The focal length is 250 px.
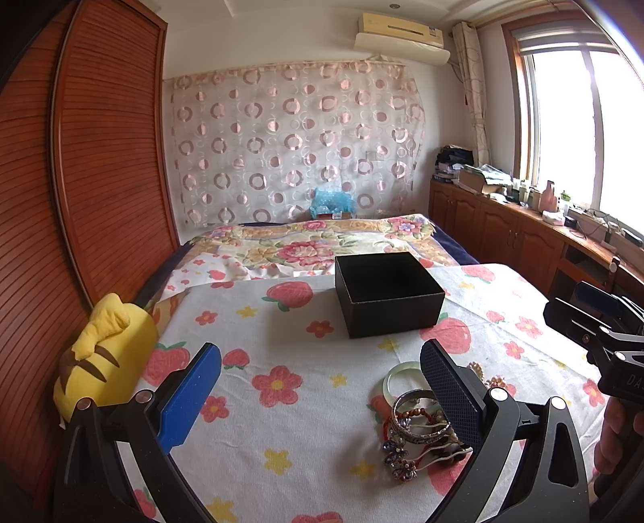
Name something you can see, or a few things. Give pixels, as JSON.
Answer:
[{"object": "wooden wardrobe", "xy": [93, 161]}, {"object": "yellow plush toy", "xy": [101, 358]}]

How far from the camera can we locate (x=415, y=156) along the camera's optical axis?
1.975m

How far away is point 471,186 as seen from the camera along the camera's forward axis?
1.583 m

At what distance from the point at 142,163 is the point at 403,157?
1994mm

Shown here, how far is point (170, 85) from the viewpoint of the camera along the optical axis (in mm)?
1415

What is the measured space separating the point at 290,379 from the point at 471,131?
2508 millimetres

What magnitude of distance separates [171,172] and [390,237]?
6.388 ft

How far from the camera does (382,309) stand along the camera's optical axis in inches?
11.33

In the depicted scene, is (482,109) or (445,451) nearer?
(445,451)

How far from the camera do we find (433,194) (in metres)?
2.136

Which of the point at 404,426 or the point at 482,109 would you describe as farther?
the point at 482,109

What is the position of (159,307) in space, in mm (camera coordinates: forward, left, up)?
(555, 431, -89)

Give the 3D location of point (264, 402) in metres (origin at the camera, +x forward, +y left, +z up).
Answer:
(0.227, 0.059, -0.134)

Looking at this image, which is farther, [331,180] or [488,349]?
[331,180]

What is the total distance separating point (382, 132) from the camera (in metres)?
1.869

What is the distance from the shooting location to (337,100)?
1721 mm

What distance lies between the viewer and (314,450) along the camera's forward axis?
181 mm

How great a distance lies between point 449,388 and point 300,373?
0.697 feet
